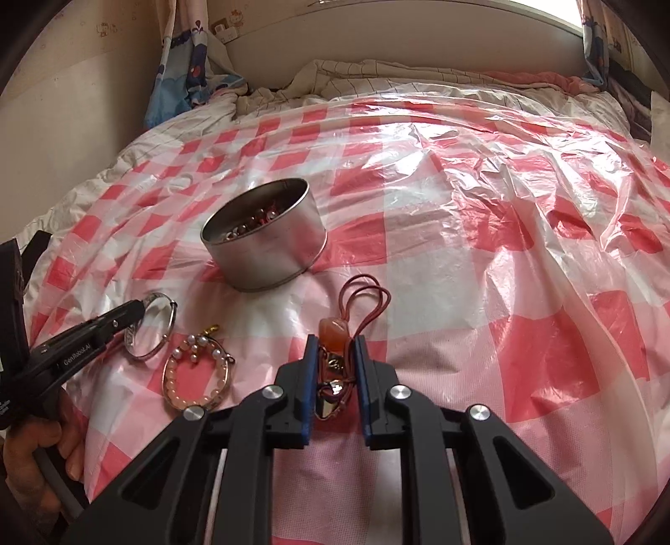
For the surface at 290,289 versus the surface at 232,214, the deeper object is the surface at 232,214.
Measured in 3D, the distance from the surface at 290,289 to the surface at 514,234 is 16.4 cm.
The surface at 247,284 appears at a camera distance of 18.8 cm.
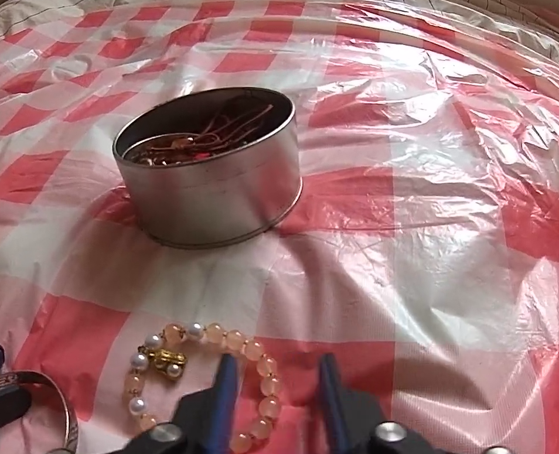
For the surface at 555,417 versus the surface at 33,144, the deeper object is the surface at 33,144.
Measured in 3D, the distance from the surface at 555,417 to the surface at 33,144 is 37.0 cm.
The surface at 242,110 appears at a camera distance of 21.1 cm.
